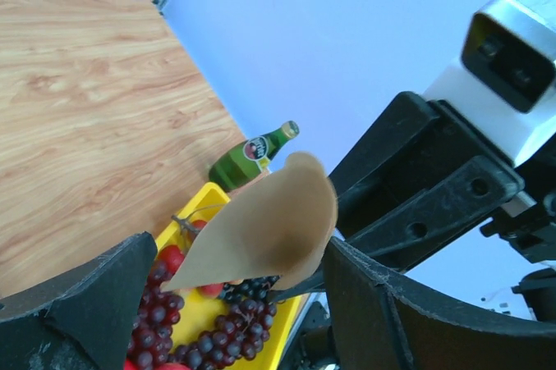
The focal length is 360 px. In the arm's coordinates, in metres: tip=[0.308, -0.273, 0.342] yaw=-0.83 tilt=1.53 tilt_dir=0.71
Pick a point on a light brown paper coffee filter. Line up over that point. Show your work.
Light brown paper coffee filter: pixel (264, 237)
Where the gripper would land: (210, 255)
Gap right in the image ≈ 0.014 m
Gap up in the image ≈ 0.005 m
Image right, in the arm's axes = (cos(yaw), sin(yaw)) = (cos(-0.83), sin(-0.83)) = (0.675, -0.738)
Image up, in the arm's axes = (-sin(yaw), cos(yaw)) = (0.738, 0.675)
Move = gap right × image right + gap up × image up = 0.014 × (0.675, -0.738) + 0.005 × (0.738, 0.675) = (0.013, -0.007) m
Goal = tip + move = (0.308, -0.273) + (0.013, -0.007) = (0.321, -0.280) m
Distance to move = √(0.013² + (-0.007)²) = 0.015 m
Already lined up (within 0.02 m)? 0.015 < 0.02, so yes
